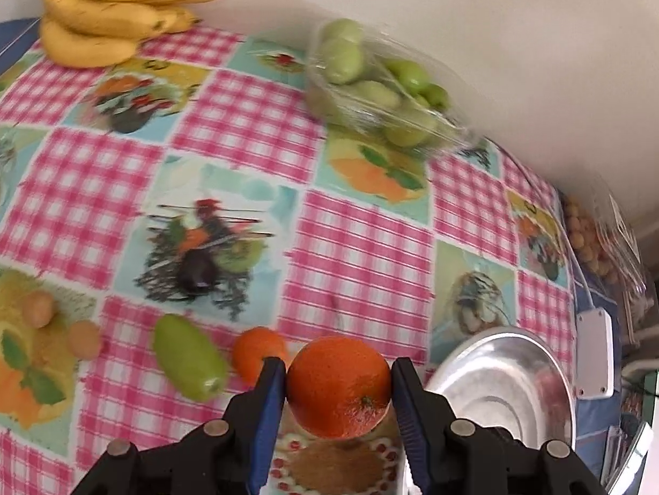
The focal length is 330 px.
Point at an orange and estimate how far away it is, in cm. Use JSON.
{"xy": [338, 379], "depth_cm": 10.5}
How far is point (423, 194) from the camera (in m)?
0.307
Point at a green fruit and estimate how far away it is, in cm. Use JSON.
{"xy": [189, 358], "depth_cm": 16.7}
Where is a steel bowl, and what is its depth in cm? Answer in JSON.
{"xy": [502, 377], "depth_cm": 28.1}
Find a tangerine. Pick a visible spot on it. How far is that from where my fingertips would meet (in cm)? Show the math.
Where the fingertips would meet: pixel (334, 368), depth ~ 13.1 cm
Tangerine: pixel (257, 343), depth ~ 18.8 cm
Forward = object depth - fingertip depth = 18.8 - 13.1 = 5.7 cm
Right of the fingertips ~ -4.5 cm
Down from the fingertips ~ 0.1 cm
Straight-line distance = sqrt(forward**2 + right**2 + down**2) = sqrt(5.7**2 + (-4.5)**2 + 0.1**2) = 7.3 cm
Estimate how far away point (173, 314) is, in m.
0.180
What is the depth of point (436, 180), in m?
0.328
